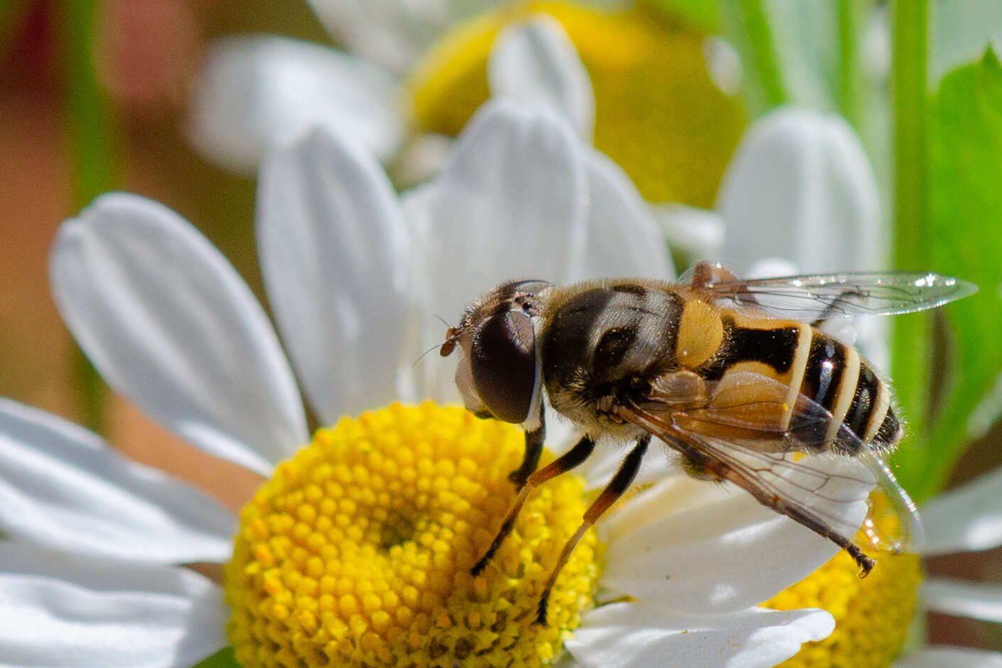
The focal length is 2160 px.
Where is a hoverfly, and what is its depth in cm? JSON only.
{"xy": [698, 383], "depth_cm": 5.3}
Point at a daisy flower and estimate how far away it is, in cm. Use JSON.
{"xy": [328, 552], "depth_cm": 5.3}
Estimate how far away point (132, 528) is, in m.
0.056
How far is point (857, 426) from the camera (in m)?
0.053
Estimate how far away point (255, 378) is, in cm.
5.8
